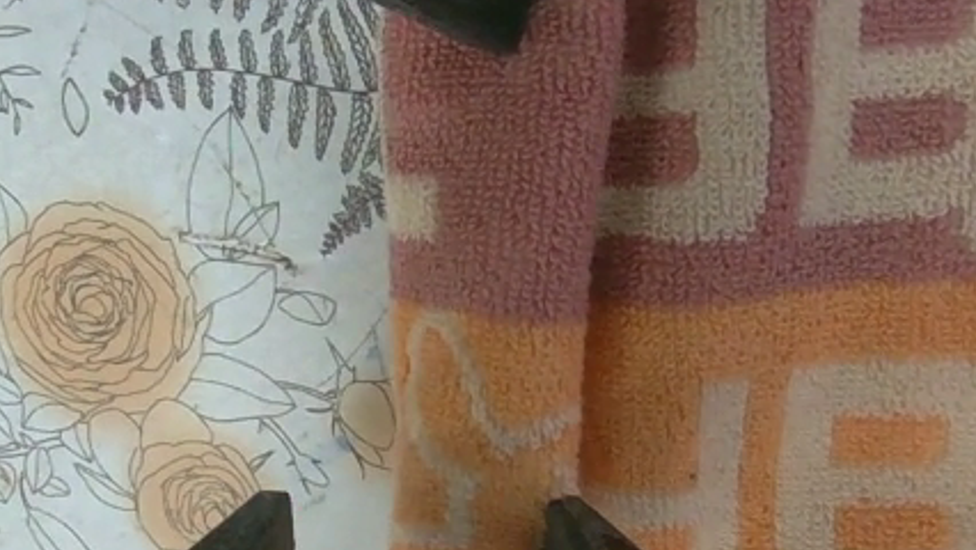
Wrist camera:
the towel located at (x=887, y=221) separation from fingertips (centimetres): 8.2
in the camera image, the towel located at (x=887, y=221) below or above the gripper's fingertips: above
